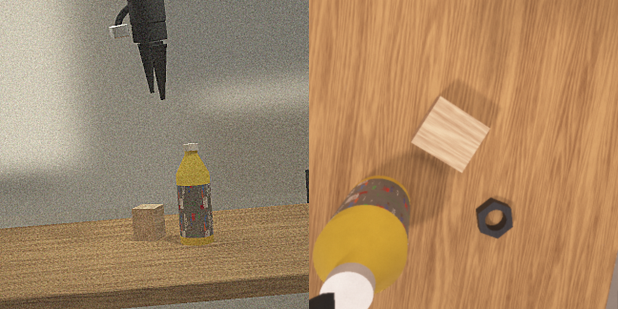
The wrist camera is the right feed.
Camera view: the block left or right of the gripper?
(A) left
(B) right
(A) left
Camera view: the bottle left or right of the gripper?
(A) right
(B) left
(B) left
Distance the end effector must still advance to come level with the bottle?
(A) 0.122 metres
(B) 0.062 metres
(A) 0.122 metres
